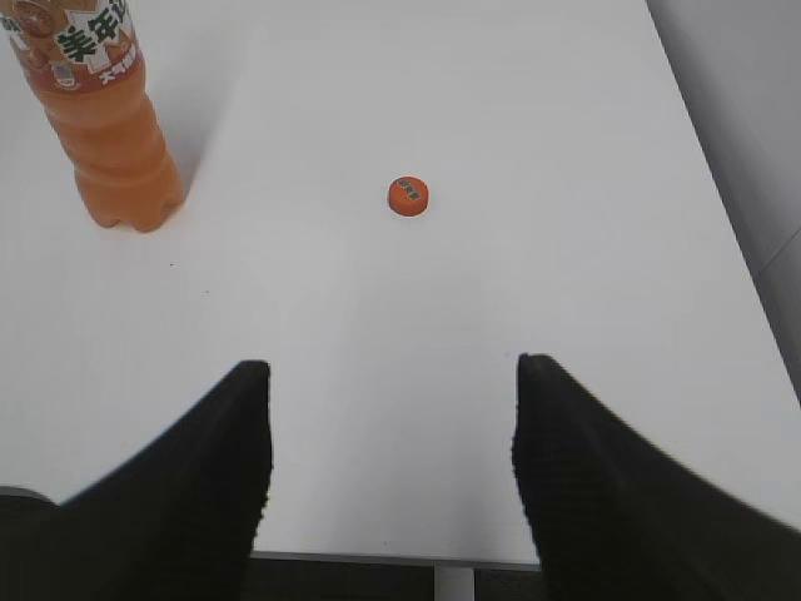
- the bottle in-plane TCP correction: 14.9 cm left, 0.4 cm up
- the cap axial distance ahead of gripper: 30.9 cm
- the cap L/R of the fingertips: right
